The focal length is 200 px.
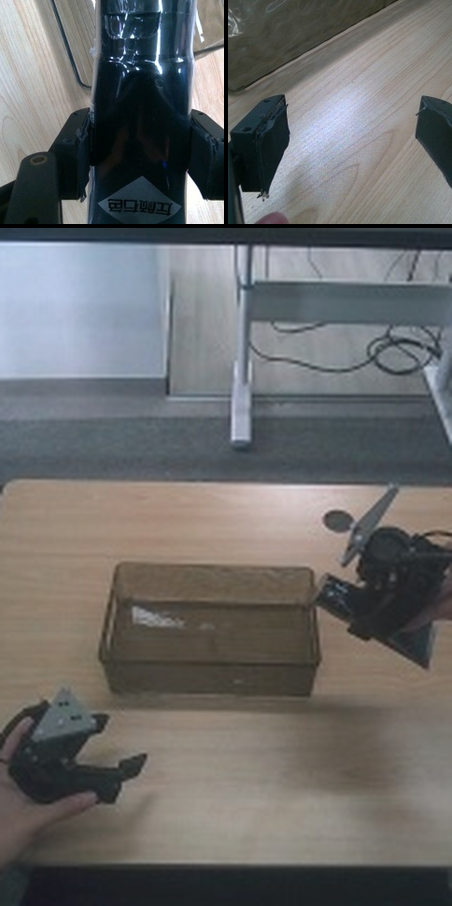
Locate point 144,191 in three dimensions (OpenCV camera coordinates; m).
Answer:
(0.013, 0.032, 0.081)

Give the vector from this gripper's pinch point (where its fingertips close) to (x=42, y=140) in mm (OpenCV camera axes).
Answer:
(-97, 28, 137)

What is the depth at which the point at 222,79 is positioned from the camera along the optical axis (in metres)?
0.263

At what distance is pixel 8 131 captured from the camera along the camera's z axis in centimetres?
24.7

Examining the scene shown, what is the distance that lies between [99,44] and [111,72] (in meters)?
0.012

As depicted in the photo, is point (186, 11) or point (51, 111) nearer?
point (186, 11)

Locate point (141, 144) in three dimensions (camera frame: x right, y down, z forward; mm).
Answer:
(12, 13, 79)

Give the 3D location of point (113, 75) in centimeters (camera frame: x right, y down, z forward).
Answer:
(0.1, -1.4, 7.8)

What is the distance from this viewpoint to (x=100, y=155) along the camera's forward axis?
0.085m

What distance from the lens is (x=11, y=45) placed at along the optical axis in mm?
248

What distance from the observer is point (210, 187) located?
0.073 metres

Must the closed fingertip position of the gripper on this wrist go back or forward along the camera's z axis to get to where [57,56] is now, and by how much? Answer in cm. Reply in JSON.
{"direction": "forward", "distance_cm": 13.8}

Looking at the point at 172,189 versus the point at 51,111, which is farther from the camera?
the point at 51,111

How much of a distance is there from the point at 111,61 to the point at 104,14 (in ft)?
0.058

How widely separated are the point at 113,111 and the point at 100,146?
0.016 meters

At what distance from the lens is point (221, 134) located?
0.075 m

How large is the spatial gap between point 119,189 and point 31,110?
0.197 metres

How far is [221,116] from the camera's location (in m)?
0.262

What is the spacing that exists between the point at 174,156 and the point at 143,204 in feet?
0.078

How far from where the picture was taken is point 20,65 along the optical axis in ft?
0.813

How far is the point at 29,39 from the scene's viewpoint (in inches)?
9.79

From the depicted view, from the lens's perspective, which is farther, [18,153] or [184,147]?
[18,153]

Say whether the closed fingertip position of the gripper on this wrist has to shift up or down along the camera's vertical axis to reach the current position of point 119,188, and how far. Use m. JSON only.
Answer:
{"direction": "down", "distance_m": 0.025}

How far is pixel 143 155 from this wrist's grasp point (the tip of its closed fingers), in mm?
34

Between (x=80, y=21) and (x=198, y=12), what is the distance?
5.45 inches
